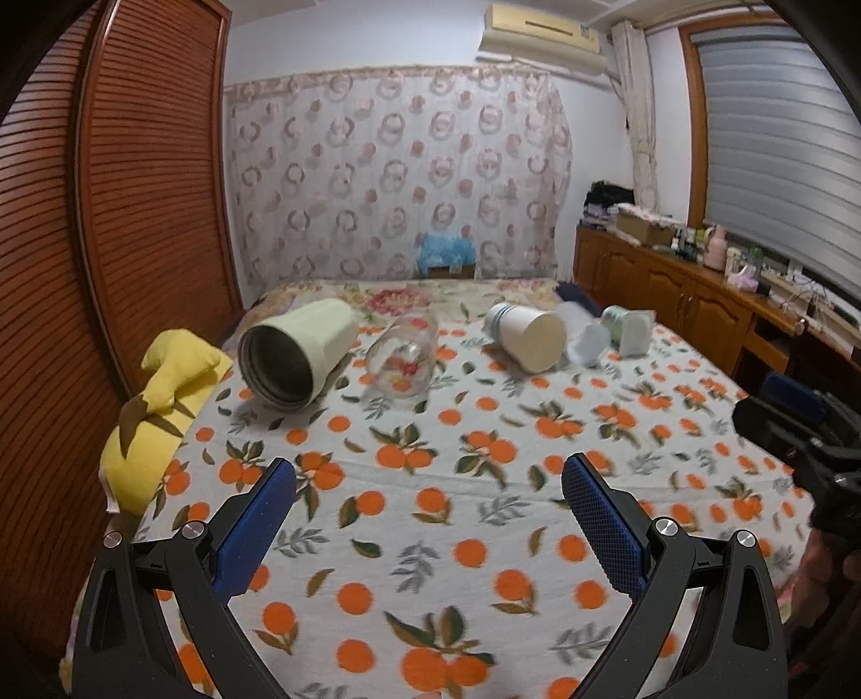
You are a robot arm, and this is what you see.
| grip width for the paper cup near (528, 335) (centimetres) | 7 |
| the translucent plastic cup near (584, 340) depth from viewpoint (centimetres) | 37 |
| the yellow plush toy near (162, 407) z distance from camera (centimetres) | 40 |
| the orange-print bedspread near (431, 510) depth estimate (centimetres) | 21 |
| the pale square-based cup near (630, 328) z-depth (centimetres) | 38 |
